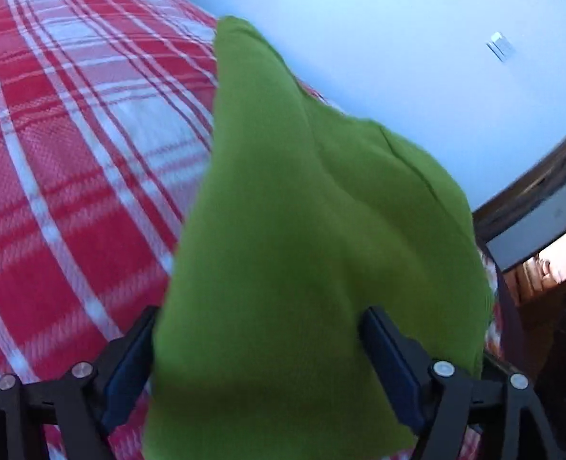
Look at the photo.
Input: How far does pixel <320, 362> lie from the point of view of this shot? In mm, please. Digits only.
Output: 99
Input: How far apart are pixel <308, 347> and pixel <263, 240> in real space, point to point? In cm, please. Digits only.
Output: 4.1
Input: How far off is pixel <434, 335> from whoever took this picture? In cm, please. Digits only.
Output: 12.4
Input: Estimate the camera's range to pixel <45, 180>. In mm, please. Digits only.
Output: 106
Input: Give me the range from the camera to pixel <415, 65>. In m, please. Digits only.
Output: 0.767
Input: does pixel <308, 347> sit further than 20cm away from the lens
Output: no
